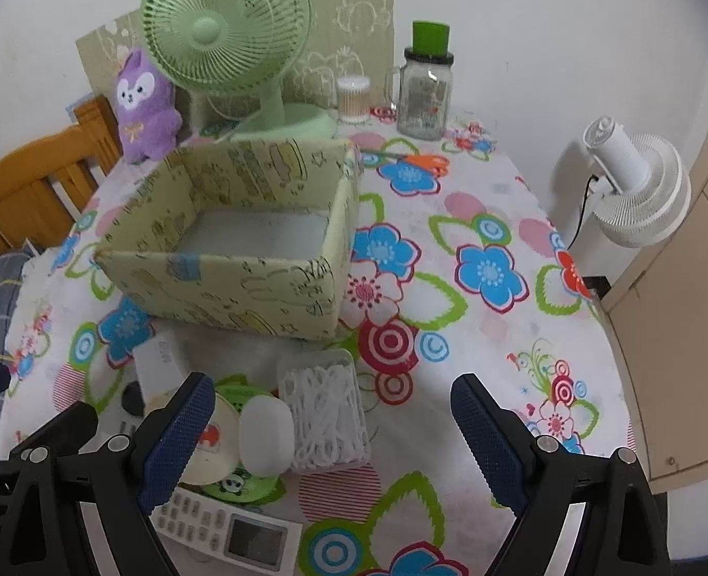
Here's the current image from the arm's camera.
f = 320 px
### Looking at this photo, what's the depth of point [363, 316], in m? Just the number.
0.274

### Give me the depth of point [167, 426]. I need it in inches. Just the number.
2.9

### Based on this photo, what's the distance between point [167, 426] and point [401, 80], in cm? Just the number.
48.6

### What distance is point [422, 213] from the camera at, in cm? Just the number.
34.9

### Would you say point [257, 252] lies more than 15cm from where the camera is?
Yes

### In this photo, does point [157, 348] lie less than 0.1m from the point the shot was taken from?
No

